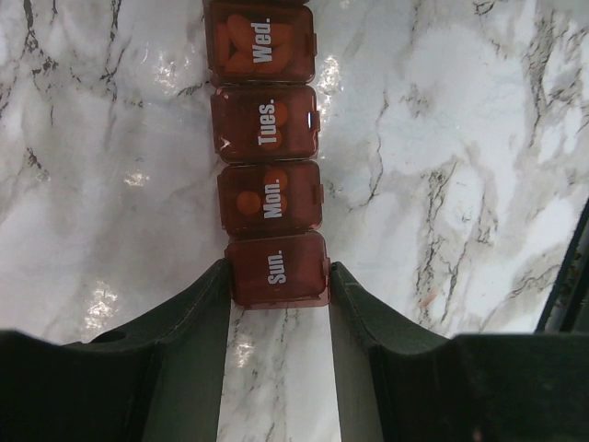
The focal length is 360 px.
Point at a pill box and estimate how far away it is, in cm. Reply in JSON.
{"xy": [281, 272], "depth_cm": 14.1}
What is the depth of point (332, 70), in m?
0.16
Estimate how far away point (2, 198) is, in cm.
13.2
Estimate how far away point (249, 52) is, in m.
0.13
